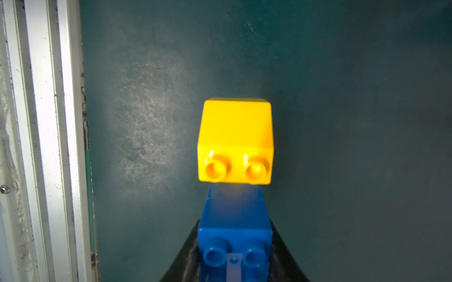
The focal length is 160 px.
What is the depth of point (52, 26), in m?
0.17
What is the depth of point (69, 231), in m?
0.21
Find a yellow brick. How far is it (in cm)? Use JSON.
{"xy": [235, 139], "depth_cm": 8.0}
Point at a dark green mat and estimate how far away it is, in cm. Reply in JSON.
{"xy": [354, 122], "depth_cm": 21.4}
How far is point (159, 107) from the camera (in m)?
0.19
